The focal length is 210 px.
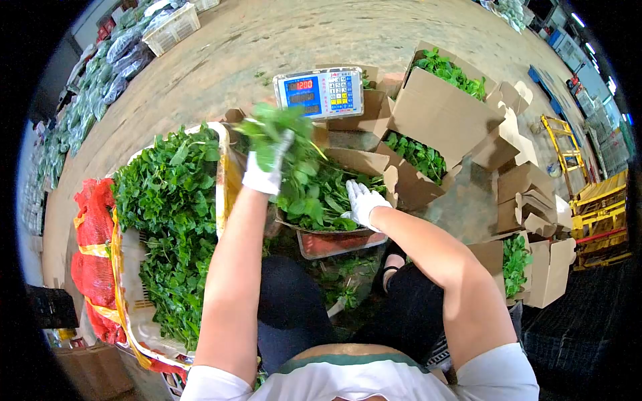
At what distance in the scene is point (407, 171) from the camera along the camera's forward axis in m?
0.611

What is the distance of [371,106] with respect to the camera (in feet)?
2.354

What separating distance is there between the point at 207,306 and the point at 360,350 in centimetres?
21.5

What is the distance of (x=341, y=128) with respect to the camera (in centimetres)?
82.2

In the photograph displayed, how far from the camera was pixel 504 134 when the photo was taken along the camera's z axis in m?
0.564

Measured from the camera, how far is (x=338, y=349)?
23.0cm

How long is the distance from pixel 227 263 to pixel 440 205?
74.0 centimetres

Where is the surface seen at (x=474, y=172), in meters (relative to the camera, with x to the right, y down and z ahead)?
(0.734, -0.166, 0.823)

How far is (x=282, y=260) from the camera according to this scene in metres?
0.705

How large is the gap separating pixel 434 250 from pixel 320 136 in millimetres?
583

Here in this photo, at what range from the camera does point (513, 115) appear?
1.845 ft

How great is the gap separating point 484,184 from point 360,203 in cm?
79.2

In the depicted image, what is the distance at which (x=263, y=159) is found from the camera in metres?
0.290

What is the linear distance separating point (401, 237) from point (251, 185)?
257mm

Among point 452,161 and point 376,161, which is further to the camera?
point 452,161

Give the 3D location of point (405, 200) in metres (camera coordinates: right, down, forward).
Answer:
(0.279, -0.017, 0.700)

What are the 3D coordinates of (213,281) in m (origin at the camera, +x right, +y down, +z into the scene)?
(-0.153, 0.102, 0.232)

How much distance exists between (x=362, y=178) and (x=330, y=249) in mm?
250

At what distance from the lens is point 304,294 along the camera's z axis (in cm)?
66.4
